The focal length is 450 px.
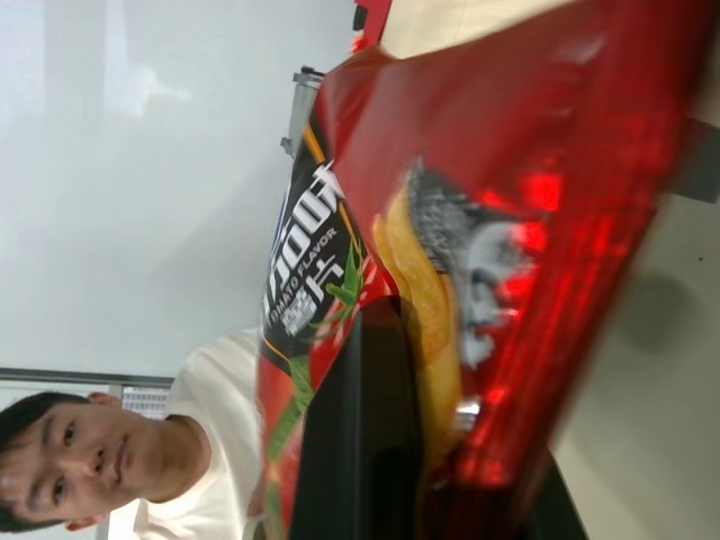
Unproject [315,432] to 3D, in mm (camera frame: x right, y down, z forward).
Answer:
(-7, 23, 64)

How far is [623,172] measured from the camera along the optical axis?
7.2cm

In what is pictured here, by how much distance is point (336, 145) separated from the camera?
0.419 ft

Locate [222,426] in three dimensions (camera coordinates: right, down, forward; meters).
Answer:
(-0.241, 0.270, 0.767)

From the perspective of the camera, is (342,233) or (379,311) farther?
(342,233)

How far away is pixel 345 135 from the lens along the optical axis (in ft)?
0.410

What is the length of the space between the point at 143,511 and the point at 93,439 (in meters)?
0.190

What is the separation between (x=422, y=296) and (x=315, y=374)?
60mm

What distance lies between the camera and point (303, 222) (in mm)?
136

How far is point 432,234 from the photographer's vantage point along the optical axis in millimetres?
76

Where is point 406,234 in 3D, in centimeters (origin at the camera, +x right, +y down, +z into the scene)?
(0.8, -0.7, 8.3)

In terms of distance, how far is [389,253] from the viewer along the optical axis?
8.8 cm

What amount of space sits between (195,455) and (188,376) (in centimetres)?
15.1

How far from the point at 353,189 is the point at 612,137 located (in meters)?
0.060

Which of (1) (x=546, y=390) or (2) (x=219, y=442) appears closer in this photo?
(1) (x=546, y=390)

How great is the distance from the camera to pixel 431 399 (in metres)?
0.068

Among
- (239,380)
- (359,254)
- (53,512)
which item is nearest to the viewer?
(359,254)

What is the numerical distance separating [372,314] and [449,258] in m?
0.018

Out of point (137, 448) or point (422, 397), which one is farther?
point (137, 448)

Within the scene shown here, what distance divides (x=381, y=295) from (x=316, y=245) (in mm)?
44

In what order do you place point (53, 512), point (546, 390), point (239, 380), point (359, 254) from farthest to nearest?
point (239, 380) → point (53, 512) → point (359, 254) → point (546, 390)

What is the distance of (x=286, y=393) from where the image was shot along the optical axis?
0.141 metres

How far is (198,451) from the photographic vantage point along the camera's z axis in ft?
2.423
